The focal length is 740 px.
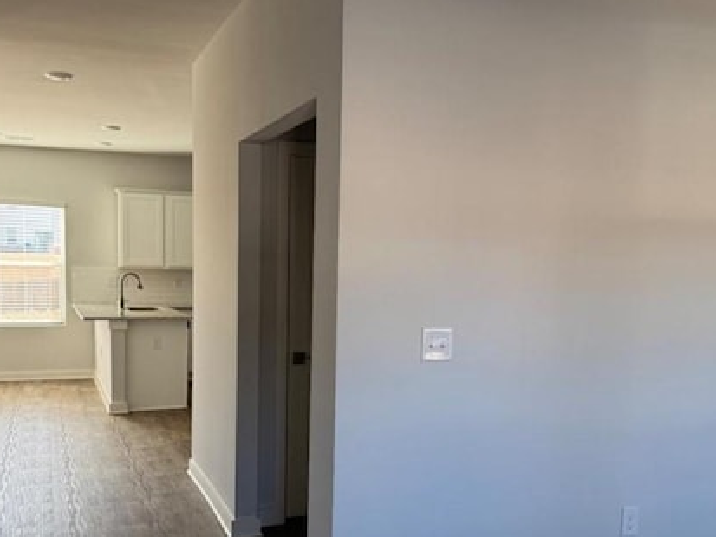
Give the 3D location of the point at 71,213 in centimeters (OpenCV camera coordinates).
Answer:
(-339, -65, 859)

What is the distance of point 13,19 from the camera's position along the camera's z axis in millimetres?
3774

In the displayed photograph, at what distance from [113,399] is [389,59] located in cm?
511

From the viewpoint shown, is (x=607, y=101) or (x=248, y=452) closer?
(x=607, y=101)

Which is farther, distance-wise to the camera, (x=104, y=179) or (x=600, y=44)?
(x=104, y=179)

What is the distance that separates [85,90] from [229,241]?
2.31 metres

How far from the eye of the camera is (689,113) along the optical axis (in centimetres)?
299

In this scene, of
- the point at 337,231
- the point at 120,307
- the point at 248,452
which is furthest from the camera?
the point at 120,307

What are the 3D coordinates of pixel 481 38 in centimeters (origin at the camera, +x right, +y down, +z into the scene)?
(42, -79, 265)

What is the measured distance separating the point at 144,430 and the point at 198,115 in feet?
9.18

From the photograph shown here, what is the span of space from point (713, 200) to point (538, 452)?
4.06ft

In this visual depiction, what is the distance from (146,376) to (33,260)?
106 inches

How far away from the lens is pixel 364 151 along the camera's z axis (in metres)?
2.48

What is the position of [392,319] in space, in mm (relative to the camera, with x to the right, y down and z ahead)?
(117, 177, 2534)

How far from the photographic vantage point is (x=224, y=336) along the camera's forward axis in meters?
3.94

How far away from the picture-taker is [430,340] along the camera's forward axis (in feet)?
8.51

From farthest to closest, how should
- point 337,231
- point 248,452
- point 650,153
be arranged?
point 248,452
point 650,153
point 337,231

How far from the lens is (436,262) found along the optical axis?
8.50 feet

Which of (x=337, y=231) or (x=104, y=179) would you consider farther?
(x=104, y=179)

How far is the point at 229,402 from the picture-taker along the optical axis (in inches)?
152

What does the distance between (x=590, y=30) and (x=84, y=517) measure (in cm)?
342

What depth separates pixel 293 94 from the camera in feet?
9.58

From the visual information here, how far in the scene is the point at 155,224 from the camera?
8.72 metres
